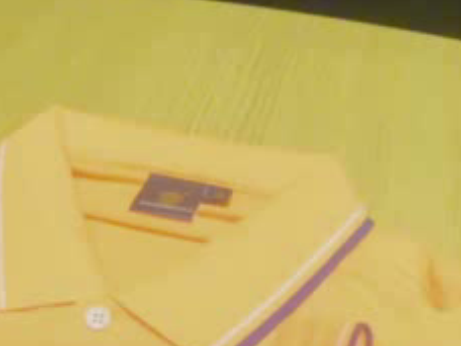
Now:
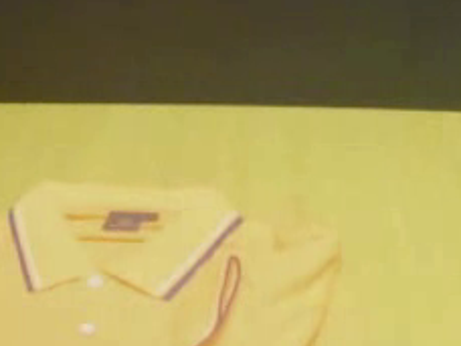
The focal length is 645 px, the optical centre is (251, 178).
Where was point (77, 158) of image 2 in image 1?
[128, 79]
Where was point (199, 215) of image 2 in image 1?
[303, 204]
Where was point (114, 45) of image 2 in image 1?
out of view
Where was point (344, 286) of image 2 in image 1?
out of view
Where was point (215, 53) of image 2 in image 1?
out of view
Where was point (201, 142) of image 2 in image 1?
[321, 76]
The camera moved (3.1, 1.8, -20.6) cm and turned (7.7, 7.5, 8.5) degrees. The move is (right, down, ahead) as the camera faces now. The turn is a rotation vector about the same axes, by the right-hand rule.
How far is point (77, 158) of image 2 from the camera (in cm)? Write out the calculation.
In image 1: (128, 79)
Lens distortion: too large to triangulate
Depth by eye ≈ 56.7 cm
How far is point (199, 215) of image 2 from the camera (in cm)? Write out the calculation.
In image 1: (303, 204)
Lens distortion: too large to triangulate
Depth by eye ≈ 48.7 cm
